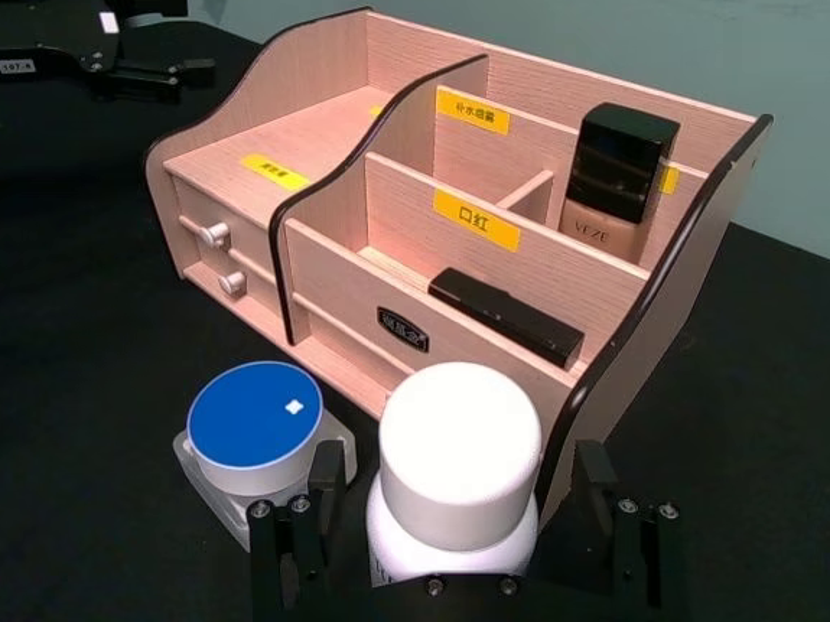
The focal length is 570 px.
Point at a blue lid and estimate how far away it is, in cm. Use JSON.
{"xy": [256, 413], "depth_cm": 22.8}
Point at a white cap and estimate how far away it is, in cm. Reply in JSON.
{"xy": [458, 426], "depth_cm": 12.3}
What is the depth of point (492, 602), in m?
0.100
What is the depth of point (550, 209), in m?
0.312
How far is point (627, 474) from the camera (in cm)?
27.5
